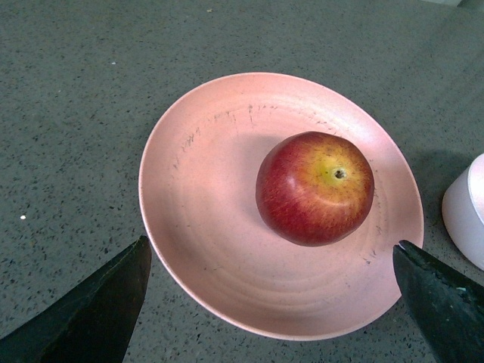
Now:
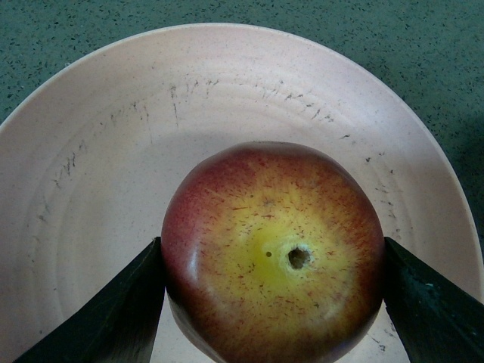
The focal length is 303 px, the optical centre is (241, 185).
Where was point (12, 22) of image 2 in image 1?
[149, 55]
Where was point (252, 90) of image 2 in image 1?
[296, 115]
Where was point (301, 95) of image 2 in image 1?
[325, 122]
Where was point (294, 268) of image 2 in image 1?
[337, 178]
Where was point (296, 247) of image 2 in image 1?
[339, 169]
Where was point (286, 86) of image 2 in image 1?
[317, 116]
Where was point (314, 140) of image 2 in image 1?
hidden
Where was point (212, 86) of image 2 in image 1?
[273, 109]
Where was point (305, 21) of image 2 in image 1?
[327, 81]
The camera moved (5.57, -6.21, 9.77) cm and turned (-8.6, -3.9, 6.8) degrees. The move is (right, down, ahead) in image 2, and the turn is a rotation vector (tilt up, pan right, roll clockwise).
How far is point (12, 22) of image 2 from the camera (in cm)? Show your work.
In image 1: (149, 55)
Lens distortion: small
Without the rotation = (149, 55) rotated by (8.6, 3.9, -6.8) degrees = (147, 12)
Shift in x = 147 - 12 = 135 px
Pixels from centre = 147 - 241 = -94 px
Depth = (focal length * move right - pixels from centre * move ahead) / shift = (303 * 5.57 - (-94) * 9.77) / 135 = (1687.71 - (-918.38)) / 135 = 2606.09 / 135 = 19.3 cm
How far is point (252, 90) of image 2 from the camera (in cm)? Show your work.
In image 1: (296, 115)
Lens distortion: small
Without the rotation = (296, 115) rotated by (8.6, 3.9, -6.8) degrees = (309, 56)
Shift in x = 309 - 252 = 57 px
Pixels from centre = 309 - 241 = 68 px
Depth = (focal length * move right - pixels from centre * move ahead) / shift = (303 * 5.57 - 68 * 9.77) / 57 = (1687.71 - 664.36) / 57 = 1023.35 / 57 = 18.0 cm
